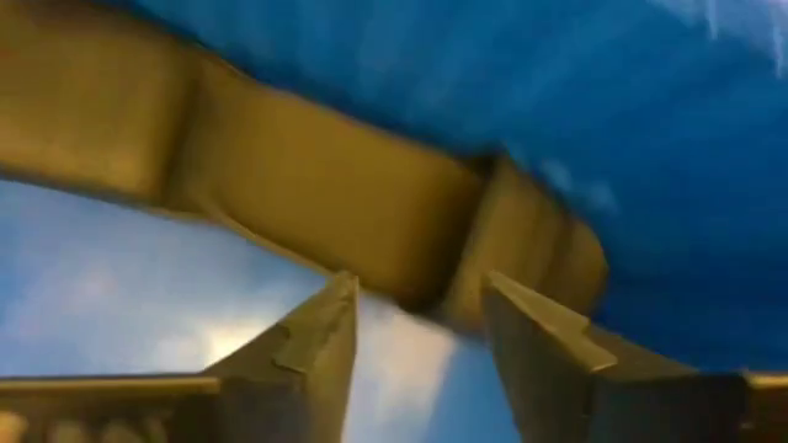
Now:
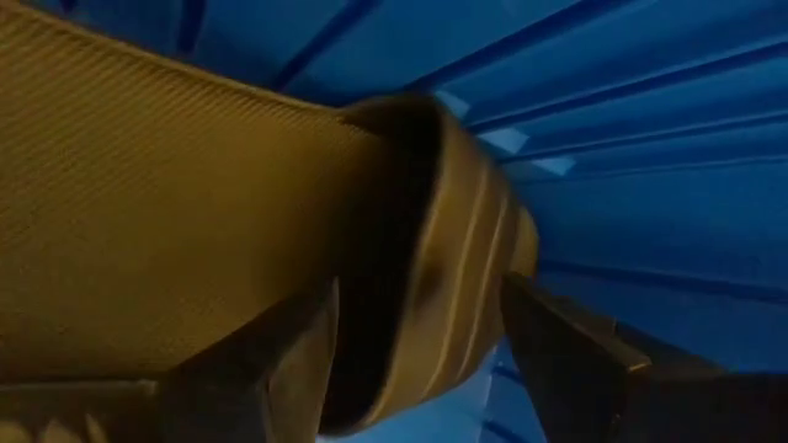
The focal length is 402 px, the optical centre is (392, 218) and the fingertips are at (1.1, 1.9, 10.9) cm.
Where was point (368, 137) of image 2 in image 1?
[470, 175]
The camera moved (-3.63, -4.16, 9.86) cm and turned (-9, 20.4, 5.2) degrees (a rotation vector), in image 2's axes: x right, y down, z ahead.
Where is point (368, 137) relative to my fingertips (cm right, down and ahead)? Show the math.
Match in image 1: (470, 175)
Lens distortion: small
Corrected for the turn = (470, 175) rotated by (9, -20.4, -5.2) degrees = (318, 109)
Parallax in x = 318 - 368 = -50 px
Pixels from centre = 318 - 392 = -74 px
Depth = (focal length * move right - pixels from centre * move ahead) / parallax = (402 * (-3.63) - (-74) * 9.86) / (-50) = (-1459.26 - (-729.64)) / (-50) = -729.62 / (-50) = 14.6 cm
Right of the camera = (x - centre x) * depth / focal length = (368 - 392) * 14.6 / 402 = -0.9 cm
Down from the camera = (y - centre y) * depth / focal length = (137 - 218) * 14.6 / 402 = -2.9 cm
From the fingertips = (right, down, depth) - fingertips = (-0.9, -2.9, 14.6) - (1.1, 1.9, 10.9) = (-2.0, -4.8, 3.7) cm
Would the fingertips close on that exact spot? no
